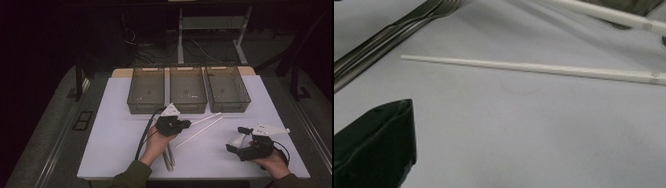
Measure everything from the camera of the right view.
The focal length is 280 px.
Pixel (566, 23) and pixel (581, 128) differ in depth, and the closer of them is pixel (581, 128).
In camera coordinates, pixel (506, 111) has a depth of 0.200 m.
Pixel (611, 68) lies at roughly 0.207 m from the camera.
